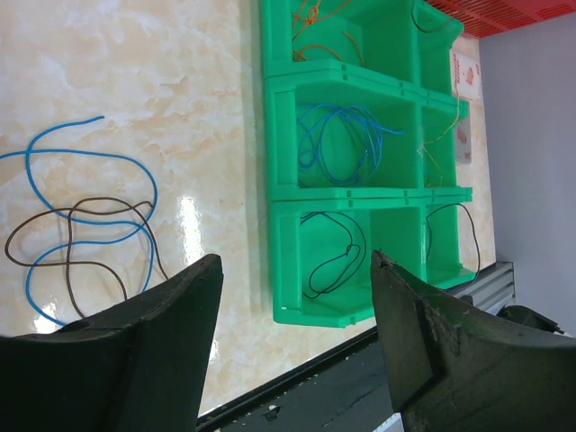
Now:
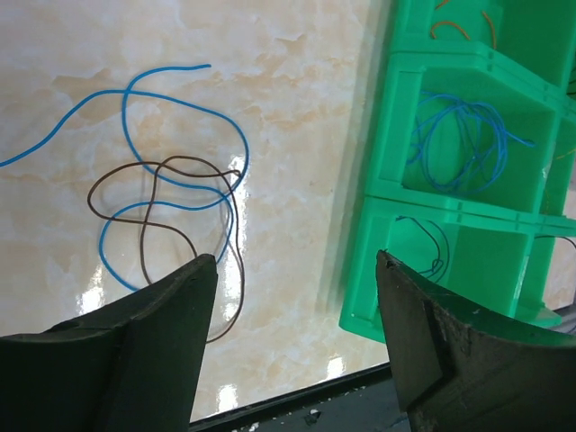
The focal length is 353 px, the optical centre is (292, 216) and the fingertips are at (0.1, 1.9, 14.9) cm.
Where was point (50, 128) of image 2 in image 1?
out of view
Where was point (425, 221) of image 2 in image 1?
[334, 214]
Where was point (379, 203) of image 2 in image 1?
[282, 205]
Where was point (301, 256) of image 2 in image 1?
[225, 266]
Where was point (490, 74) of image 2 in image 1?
[346, 82]
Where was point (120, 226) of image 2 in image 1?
[43, 270]
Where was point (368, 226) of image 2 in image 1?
[277, 227]
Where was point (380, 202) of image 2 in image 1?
[283, 204]
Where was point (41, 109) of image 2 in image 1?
out of view
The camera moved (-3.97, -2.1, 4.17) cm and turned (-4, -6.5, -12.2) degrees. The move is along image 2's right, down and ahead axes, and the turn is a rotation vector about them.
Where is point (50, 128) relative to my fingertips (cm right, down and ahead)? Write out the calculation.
In image 1: out of view, so can't triangulate
Depth ≈ 20.2 cm
Right of the camera ≈ -14.1 cm
Down from the camera ≈ -5.1 cm
From the fingertips = (right, down, depth) - fingertips = (-14.1, -5.1, 20.2) - (0.1, 1.9, 14.9) = (-14.2, -7.0, 5.3) cm
Between the fingers? no
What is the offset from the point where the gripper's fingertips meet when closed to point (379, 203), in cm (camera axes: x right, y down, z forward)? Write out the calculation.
In image 1: (282, 205)
Lens distortion: small
With the camera's turn undone = (282, 205) rotated by (4, 6.5, 12.2) degrees = (327, 183)
Parallax in x = 327 - 379 = -52 px
Pixels from centre = 327 - 292 = 35 px
Depth = (focal length * move right - pixels from centre * move ahead) / parallax = (353 * (-3.97) - 35 * 4.17) / (-52) = (-1401.41 - 145.95) / (-52) = -1547.36 / (-52) = 29.8 cm
Right of the camera = (x - centre x) * depth / focal length = (379 - 292) * 29.8 / 353 = 7.3 cm
Down from the camera = (y - centre y) * depth / focal length = (203 - 216) * 29.8 / 353 = -1.1 cm
From the fingertips = (right, down, depth) - fingertips = (7.3, -1.1, 29.8) - (0.1, 1.9, 14.9) = (7.2, -3.0, 14.9) cm
Between the fingers? no
